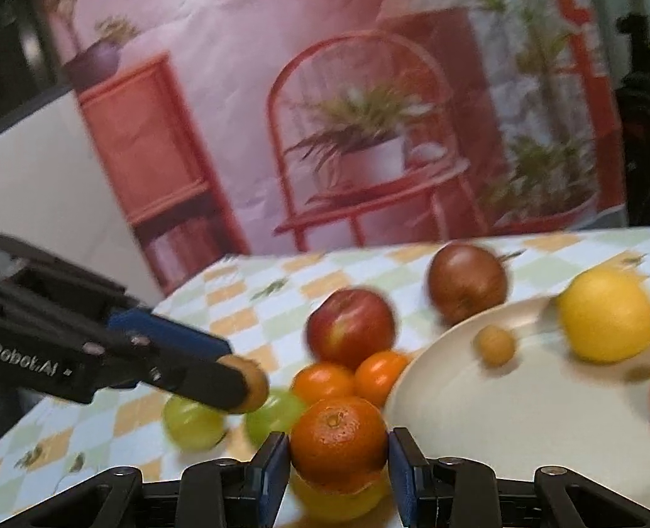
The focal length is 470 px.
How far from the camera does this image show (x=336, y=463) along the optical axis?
5.33 inches

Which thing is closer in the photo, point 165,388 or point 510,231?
point 165,388

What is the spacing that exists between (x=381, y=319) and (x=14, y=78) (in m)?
1.430

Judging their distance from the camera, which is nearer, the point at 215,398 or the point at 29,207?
the point at 215,398

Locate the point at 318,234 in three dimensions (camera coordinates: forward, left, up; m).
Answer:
(1.003, 0.014, 0.062)

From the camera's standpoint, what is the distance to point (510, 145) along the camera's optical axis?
1.034 meters

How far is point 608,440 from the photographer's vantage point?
0.195 m

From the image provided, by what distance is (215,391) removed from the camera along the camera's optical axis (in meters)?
0.173

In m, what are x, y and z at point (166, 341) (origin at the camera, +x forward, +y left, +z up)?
(0.206, 0.073, -0.034)

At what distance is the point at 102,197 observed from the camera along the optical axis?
1152 mm

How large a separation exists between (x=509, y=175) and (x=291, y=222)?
1.738 ft

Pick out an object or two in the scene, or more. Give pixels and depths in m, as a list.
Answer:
- tangerine [339, 442]: 0.137 m

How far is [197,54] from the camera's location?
841 millimetres

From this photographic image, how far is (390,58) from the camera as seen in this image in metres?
0.925

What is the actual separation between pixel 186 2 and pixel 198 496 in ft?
3.144

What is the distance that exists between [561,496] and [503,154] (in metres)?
1.083

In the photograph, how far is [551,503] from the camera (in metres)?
0.069
